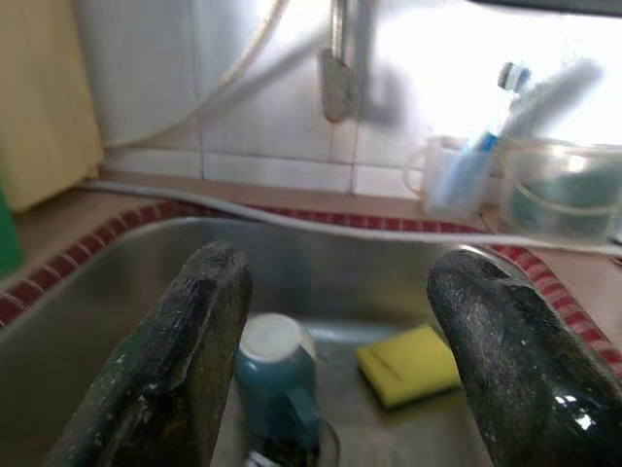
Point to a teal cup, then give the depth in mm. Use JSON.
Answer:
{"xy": [277, 375], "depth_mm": 322}

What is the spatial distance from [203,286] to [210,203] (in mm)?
370

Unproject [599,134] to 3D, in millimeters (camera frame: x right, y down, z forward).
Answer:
(317, -108, 431)

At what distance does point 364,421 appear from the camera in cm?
38.6

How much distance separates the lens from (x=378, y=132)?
0.457 meters

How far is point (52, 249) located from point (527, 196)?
42.9 centimetres

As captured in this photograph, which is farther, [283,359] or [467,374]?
[283,359]

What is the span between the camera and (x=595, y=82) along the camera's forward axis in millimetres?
409

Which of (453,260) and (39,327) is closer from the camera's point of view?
(453,260)

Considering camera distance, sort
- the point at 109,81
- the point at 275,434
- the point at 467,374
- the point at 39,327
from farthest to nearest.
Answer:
1. the point at 109,81
2. the point at 275,434
3. the point at 39,327
4. the point at 467,374

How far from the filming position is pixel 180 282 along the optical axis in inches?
2.95

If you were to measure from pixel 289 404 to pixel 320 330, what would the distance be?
0.142 meters

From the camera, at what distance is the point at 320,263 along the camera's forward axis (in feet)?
1.425

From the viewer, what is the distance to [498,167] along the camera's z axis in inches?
15.74

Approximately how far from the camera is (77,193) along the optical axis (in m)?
0.440

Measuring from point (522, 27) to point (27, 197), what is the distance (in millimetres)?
508

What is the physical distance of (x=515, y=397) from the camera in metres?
0.066

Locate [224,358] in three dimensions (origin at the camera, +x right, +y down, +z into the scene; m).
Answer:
(-0.018, 0.026, 0.079)
